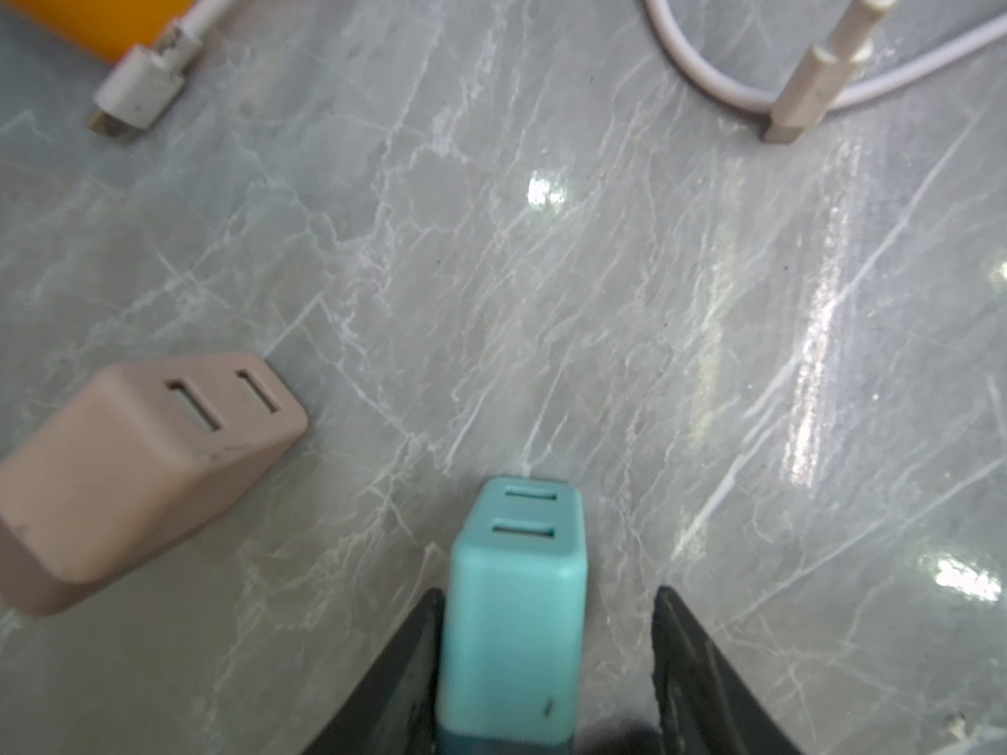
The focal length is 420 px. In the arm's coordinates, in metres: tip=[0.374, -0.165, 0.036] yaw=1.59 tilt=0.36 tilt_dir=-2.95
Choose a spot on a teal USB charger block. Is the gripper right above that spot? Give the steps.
Teal USB charger block: pixel (517, 580)
Going straight down, the gripper lands at: (553, 609)
Error right in the picture ~ -0.005 m
Error up in the picture ~ 0.019 m
Picture right, in the arm's axes = (cos(yaw), sin(yaw)) = (cos(1.59), sin(1.59)) = (-0.019, 1.000)
Picture up, in the arm's axes = (-sin(yaw), cos(yaw)) = (-1.000, -0.019)
Move = error right * picture right + error up * picture up = -0.005 * (-0.019, 1.000) + 0.019 * (-1.000, -0.019) = (-0.019, -0.005) m
Goal = tip + move = (0.374, -0.165) + (-0.019, -0.005) = (0.355, -0.170) m
Length of the move = sqrt((-0.019)**2 + (-0.005)**2) = 0.01965 m
Lined up (within 0.02 m)? 0.01965 < 0.02, so yes
